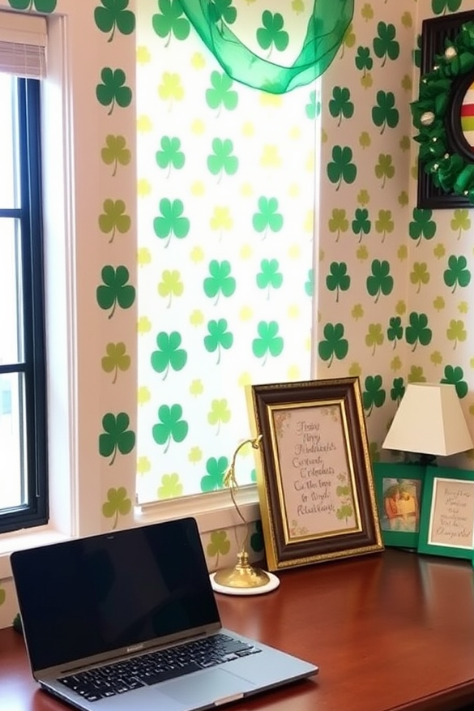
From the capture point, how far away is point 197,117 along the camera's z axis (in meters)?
2.40

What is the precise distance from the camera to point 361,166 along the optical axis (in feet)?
8.84

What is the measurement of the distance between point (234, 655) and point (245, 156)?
1.14 metres

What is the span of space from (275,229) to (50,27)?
0.72 metres

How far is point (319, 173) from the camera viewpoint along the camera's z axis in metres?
2.60

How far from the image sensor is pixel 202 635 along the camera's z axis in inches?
79.3

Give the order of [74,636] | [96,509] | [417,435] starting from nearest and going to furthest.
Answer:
[74,636] < [96,509] < [417,435]

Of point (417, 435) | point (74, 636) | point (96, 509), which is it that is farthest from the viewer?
point (417, 435)

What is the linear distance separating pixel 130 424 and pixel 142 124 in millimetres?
631

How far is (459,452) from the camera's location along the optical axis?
267 centimetres

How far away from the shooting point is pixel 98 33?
215 centimetres

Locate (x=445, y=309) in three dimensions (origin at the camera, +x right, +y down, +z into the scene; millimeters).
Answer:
(520, -115, 2752)

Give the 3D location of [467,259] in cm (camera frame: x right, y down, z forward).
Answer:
(56, -23, 269)

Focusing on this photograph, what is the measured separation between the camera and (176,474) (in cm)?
242

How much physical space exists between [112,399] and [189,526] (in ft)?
1.15

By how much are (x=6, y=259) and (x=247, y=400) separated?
0.64 m

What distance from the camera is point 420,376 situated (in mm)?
2822

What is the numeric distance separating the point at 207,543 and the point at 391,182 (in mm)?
1026

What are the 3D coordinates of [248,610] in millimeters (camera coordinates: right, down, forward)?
(23, 521, 2212)

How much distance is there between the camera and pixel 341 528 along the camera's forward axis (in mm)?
2559

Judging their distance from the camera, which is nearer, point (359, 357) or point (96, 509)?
point (96, 509)

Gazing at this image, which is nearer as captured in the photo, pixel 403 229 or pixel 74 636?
pixel 74 636
